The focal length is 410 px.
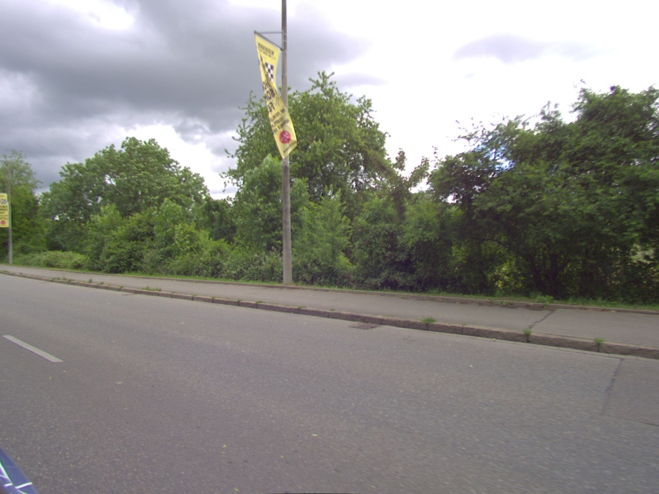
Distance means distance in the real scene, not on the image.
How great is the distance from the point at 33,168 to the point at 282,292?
60891 millimetres

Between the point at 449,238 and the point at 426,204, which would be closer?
the point at 449,238

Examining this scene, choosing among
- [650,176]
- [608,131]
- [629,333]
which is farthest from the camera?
[608,131]

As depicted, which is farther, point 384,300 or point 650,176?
point 384,300

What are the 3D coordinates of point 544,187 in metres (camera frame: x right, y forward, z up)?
(4.95, 9.65, 1.32)

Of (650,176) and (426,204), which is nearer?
(650,176)

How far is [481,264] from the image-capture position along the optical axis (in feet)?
39.2

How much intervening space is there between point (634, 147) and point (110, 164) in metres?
49.1

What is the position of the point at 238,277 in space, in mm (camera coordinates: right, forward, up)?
(-3706, 16625, -1212)

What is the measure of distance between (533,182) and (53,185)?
5847cm

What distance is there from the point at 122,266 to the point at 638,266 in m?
23.7

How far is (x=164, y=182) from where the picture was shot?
45143 millimetres

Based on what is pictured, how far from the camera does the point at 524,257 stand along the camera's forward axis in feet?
37.8

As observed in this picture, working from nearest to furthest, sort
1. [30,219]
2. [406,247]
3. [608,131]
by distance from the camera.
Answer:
1. [608,131]
2. [406,247]
3. [30,219]

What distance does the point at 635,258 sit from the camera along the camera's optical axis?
903cm

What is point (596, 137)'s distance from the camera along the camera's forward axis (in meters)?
8.91

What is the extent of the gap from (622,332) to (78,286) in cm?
1988

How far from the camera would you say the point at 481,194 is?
887cm

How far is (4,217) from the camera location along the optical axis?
4387 centimetres

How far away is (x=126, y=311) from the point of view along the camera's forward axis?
1049 cm

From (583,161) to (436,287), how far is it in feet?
15.1

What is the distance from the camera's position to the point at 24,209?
63298 millimetres

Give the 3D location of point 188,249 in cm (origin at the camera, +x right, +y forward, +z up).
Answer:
(-786, 2259, -15)
